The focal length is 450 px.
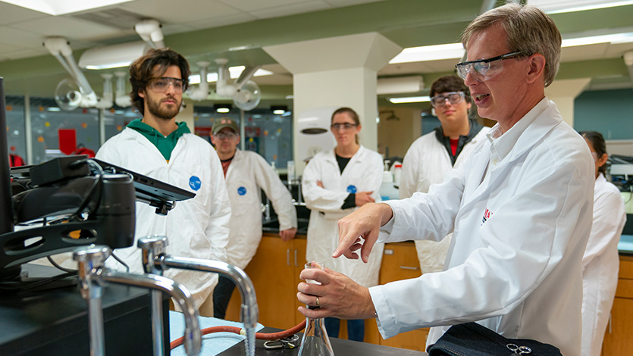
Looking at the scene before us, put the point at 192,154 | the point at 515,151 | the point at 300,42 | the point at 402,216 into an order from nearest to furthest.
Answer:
the point at 515,151
the point at 402,216
the point at 192,154
the point at 300,42

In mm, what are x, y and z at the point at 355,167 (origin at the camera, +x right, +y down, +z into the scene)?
(277, -79, 3217)

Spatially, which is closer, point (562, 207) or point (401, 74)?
point (562, 207)

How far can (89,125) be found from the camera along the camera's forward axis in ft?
29.4

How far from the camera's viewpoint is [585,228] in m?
1.01

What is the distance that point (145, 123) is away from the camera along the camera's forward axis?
6.62ft

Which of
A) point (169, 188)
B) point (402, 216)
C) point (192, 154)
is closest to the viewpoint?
point (169, 188)

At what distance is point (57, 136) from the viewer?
8695mm

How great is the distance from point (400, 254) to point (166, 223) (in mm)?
1762

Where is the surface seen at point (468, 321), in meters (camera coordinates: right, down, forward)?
(0.31, 0.30, 0.93)

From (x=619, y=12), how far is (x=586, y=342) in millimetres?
2696

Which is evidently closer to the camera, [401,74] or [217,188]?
[217,188]

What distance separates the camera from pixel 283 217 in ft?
11.5

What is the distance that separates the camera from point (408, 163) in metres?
3.06

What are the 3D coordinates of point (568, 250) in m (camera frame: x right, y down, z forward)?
(0.55, 0.16, 0.99)

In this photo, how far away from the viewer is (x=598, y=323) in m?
2.40

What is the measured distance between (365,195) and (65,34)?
406cm

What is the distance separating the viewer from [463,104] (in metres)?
2.83

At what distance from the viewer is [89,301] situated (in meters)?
0.53

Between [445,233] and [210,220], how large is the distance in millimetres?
1170

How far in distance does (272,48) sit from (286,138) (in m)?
6.62

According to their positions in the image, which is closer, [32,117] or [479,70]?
[479,70]

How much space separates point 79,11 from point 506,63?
420cm
